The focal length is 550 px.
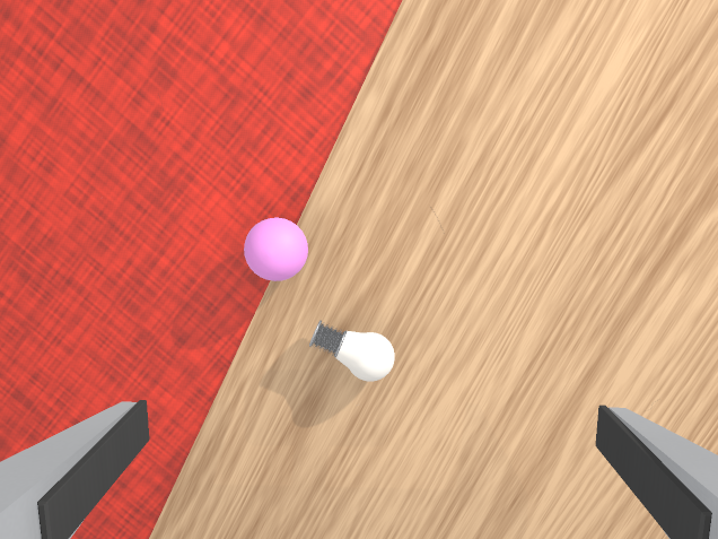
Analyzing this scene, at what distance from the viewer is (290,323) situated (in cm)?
27.1

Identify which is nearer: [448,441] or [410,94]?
[410,94]

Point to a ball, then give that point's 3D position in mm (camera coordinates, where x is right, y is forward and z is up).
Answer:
(276,249), at (-36, 236, 9)

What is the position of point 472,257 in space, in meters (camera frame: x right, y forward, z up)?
(0.054, 0.259, 0.006)

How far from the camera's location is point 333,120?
25.5 centimetres

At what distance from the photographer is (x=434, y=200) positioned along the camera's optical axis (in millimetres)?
256

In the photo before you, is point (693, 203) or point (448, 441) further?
point (448, 441)

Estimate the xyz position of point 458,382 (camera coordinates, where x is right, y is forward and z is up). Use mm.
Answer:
(49, 271, -56)

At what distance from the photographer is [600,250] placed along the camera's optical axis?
25.4cm

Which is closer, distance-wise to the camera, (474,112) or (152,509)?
(474,112)

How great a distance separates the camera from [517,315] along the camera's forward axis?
10.33 inches

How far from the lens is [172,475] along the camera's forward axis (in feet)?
0.964

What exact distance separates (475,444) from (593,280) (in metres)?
0.099

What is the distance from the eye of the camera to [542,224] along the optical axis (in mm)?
254

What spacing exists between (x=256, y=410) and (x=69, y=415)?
10.3cm

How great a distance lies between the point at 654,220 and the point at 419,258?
0.108 metres

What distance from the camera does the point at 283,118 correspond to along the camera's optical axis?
25.6 centimetres

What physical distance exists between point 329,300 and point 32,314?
155mm

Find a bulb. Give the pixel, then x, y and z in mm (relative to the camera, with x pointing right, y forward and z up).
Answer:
[357,350], at (-1, 250, -37)
